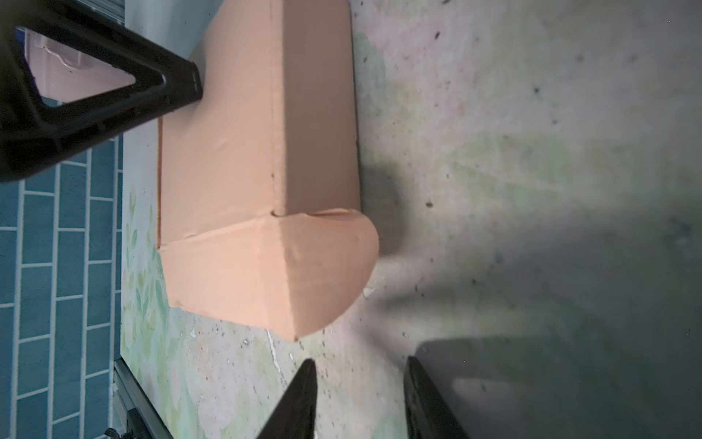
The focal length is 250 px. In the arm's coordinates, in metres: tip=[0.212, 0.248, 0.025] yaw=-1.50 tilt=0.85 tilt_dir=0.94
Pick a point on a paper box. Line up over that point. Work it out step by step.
Paper box: at (232, 191)
Going straight down, the gripper lands at: (376, 356)
Offset right in the image ≈ -0.041 m
Offset up in the image ≈ 0.064 m
Image right, in the arm's axes = (cos(yaw), sin(yaw)) = (cos(-1.50), sin(-1.50)) = (0.071, -0.997)
Image up, in the arm's axes = (-sin(yaw), cos(yaw)) = (0.997, 0.071)
Move = offset right × image right + offset up × image up = -0.041 × (0.071, -0.997) + 0.064 × (0.997, 0.071) = (0.061, 0.045) m
Target = tip + move = (0.212, 0.248) + (0.061, 0.045) = (0.273, 0.293) m
Distance to move = √(0.061² + 0.045²) = 0.076 m
Lined up to begin with (within 0.02 m)? 0.076 ≥ 0.02, so no
